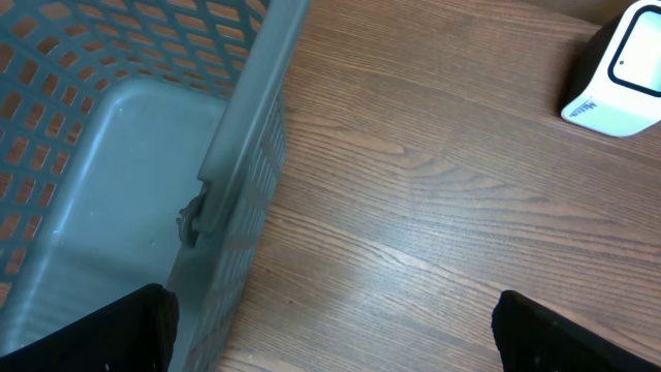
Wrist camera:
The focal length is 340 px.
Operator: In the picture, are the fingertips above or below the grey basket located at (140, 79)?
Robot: below
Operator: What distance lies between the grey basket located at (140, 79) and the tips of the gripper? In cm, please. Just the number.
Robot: 41.1
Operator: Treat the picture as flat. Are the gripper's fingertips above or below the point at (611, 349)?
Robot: above
